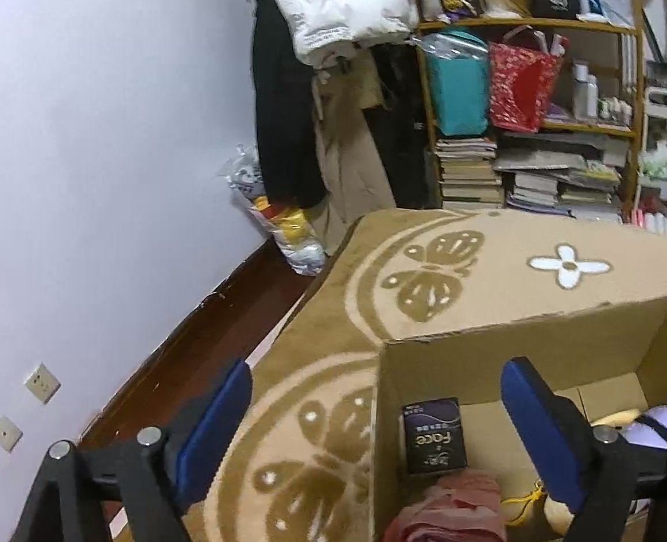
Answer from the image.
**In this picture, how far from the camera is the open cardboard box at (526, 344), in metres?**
That's 0.222 metres.

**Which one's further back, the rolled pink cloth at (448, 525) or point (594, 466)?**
Looks like the rolled pink cloth at (448, 525).

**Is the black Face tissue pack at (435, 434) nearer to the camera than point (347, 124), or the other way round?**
Looks like the black Face tissue pack at (435, 434).

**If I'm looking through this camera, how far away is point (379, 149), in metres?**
Around 1.092 metres.

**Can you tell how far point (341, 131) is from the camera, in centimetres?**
Roughly 104.0 centimetres.

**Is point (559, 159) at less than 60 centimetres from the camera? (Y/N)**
N

